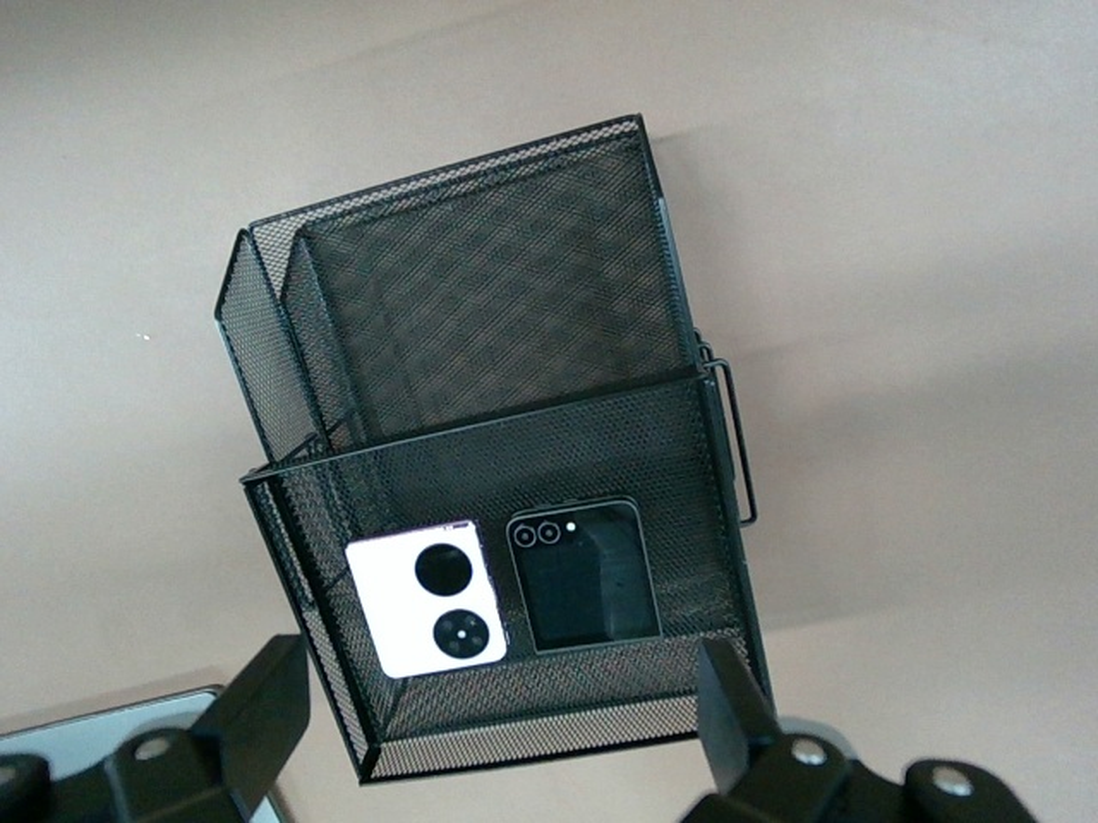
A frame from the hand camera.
Grasp planning: width of the black phone seen at column 580, row 556? Report lengths in metres.
0.069 meters.
